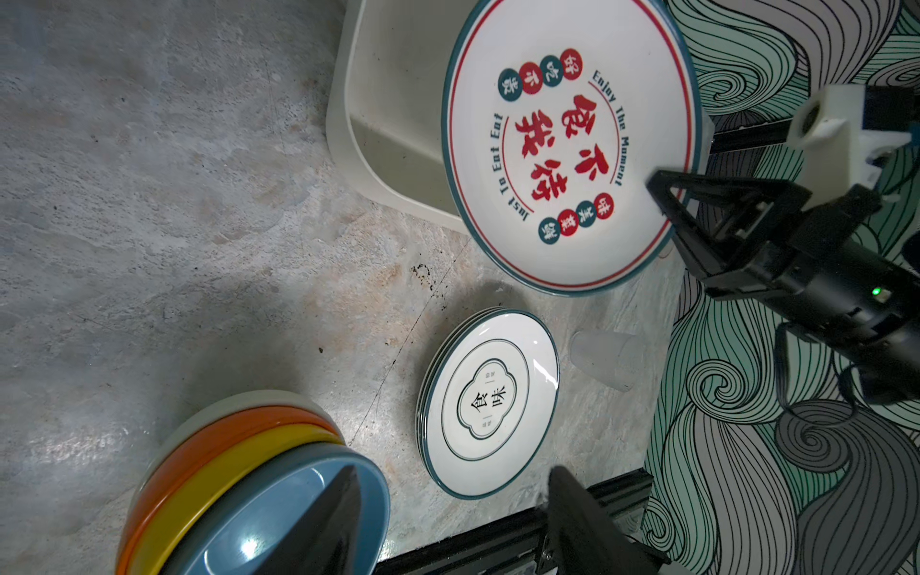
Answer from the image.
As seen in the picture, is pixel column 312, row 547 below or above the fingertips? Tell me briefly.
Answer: Pixel column 312, row 547 appears below the fingertips in the picture.
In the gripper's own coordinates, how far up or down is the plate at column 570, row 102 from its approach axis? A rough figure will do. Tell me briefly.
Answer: Go 0.10 m up.
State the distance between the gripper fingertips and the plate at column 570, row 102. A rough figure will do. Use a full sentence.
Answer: The distance separating the plate at column 570, row 102 from the fingertips is 0.23 m.
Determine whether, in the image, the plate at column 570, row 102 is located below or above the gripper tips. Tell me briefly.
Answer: The plate at column 570, row 102 appears above the gripper tips in the image.
